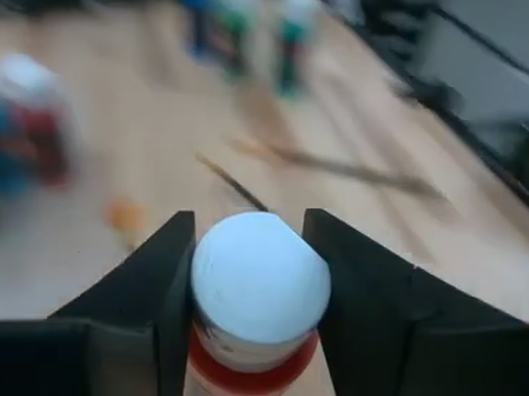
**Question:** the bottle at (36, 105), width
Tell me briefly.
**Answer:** About 30 millimeters, judging by the image.

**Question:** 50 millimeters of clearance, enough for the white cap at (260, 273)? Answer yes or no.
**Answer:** Yes

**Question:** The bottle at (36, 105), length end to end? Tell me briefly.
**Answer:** close to 104 millimeters

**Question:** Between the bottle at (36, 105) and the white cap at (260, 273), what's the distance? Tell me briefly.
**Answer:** About 261 millimeters.

